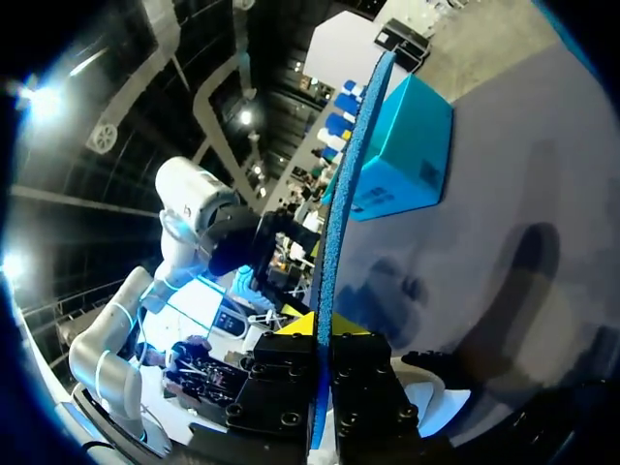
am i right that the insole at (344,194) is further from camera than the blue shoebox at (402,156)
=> no
